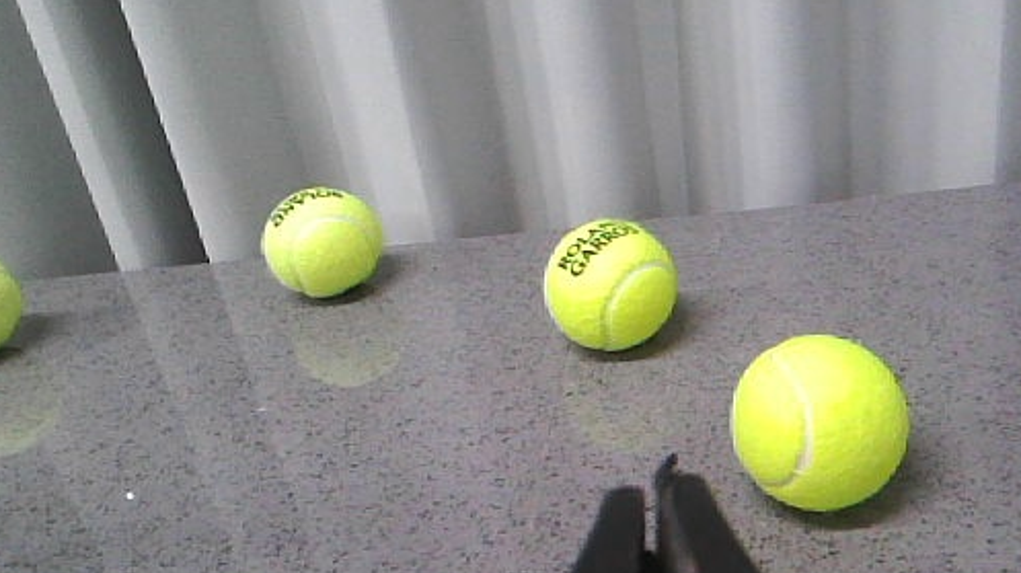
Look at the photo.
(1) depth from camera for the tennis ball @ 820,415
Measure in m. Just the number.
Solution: 0.362
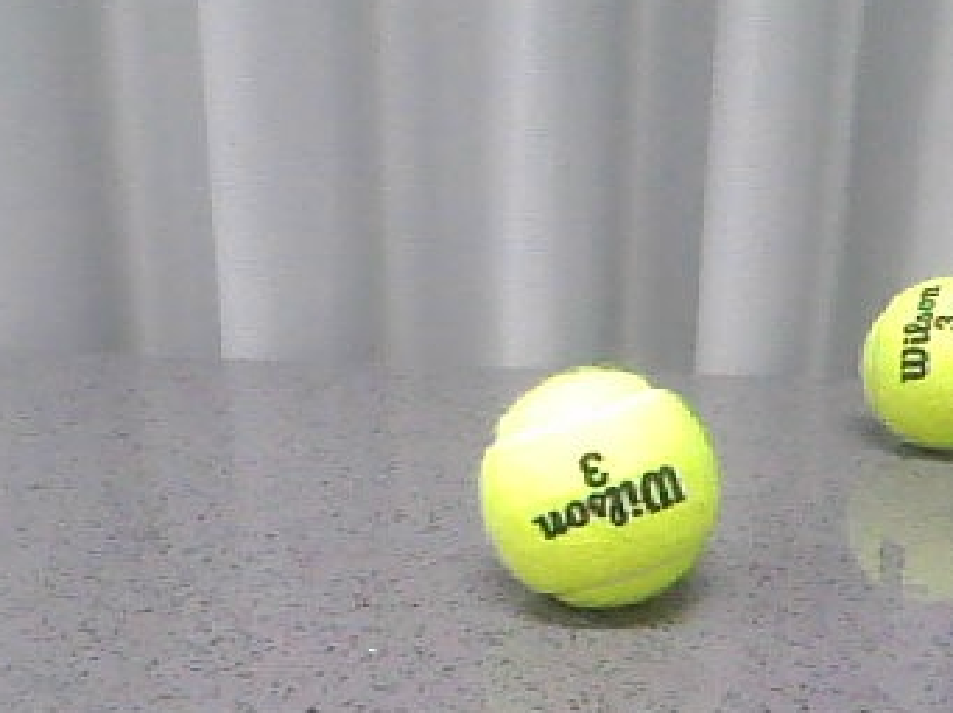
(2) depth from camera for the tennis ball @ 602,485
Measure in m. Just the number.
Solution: 0.363
